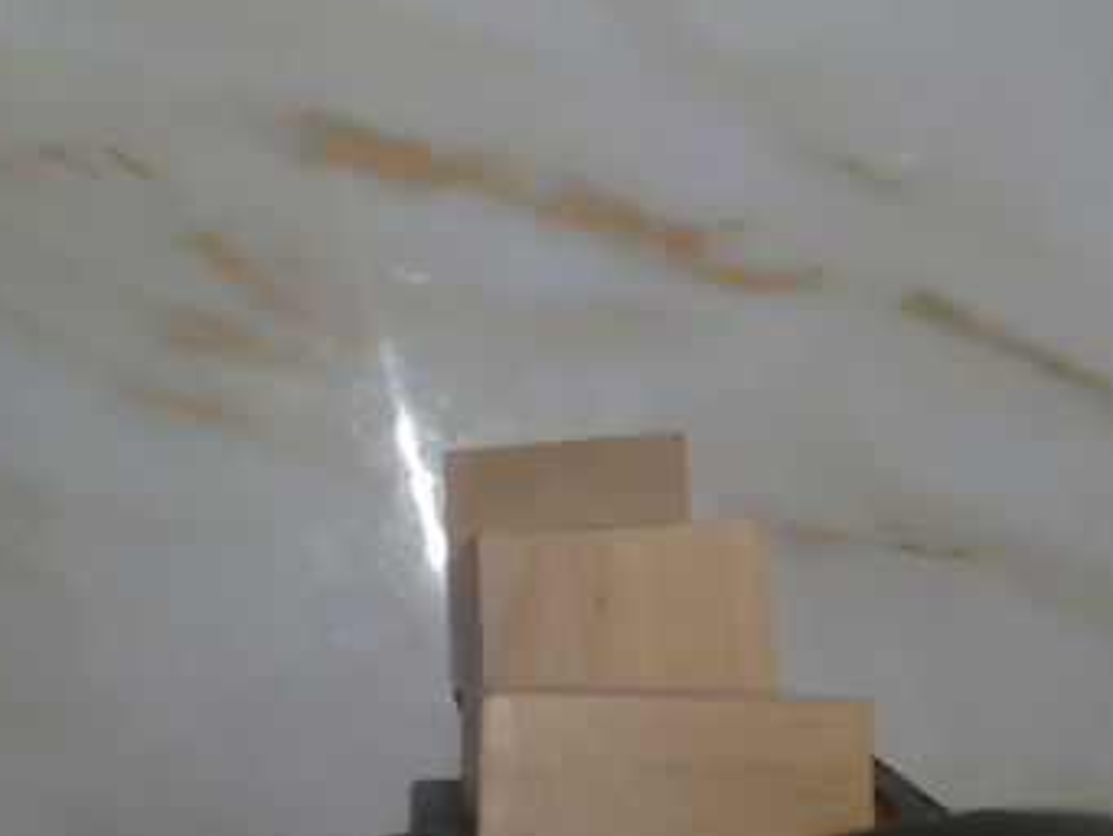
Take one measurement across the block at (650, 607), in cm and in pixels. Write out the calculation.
Actual size ≈ 4.9 cm
Edges: (468, 607), (768, 607)
Size in pixels = 768 − 468 = 300 px
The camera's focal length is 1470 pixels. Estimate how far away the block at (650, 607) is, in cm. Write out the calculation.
Depth = focal length × actual size / size in pixels = 1470 × 4.9 / 300 = 24.0 cm
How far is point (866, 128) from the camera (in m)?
0.36
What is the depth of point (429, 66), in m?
0.36
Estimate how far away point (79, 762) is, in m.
0.34
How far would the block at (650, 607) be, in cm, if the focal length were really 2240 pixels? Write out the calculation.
Depth = focal length × actual size / size in pixels = 2240 × 4.9 / 300 = 36.6 cm
